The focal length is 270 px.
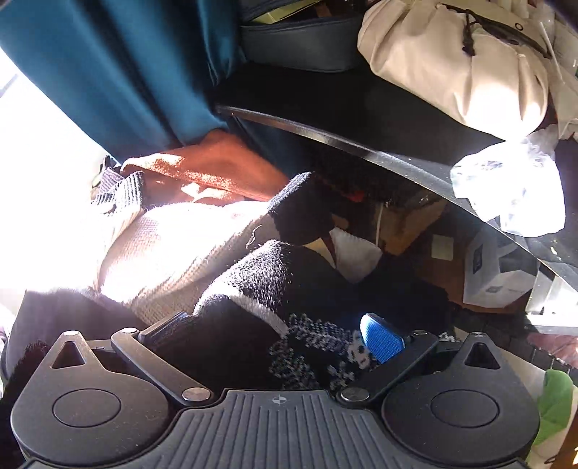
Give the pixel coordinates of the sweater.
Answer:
[311, 346]

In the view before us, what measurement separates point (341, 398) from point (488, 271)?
0.77 metres

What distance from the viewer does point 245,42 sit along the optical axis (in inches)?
11.14

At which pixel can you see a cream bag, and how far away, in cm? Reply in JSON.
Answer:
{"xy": [455, 69], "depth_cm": 14.1}

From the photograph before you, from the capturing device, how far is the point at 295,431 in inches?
1.77

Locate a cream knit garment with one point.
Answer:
[170,249]

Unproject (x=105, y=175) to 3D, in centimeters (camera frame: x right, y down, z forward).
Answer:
(-25.1, -11.0, 33.2)

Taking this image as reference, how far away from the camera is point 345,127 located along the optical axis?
0.758 feet

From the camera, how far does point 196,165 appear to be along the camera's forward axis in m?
0.34

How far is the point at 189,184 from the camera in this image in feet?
1.12

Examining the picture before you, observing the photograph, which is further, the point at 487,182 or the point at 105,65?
the point at 105,65

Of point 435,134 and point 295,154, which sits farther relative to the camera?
point 295,154

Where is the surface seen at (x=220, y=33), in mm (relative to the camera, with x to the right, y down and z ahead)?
(-69, -268, 251)

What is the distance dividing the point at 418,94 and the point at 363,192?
370 millimetres

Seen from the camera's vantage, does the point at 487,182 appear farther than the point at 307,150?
No

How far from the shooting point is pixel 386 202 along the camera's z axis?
1.805ft

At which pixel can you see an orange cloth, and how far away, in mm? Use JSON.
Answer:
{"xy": [213, 162], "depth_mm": 344}

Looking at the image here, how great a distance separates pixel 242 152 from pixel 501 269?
2.117 ft

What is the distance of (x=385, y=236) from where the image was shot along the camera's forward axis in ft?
2.13

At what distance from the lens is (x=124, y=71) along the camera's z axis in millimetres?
222

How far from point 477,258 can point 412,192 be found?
1.331 ft
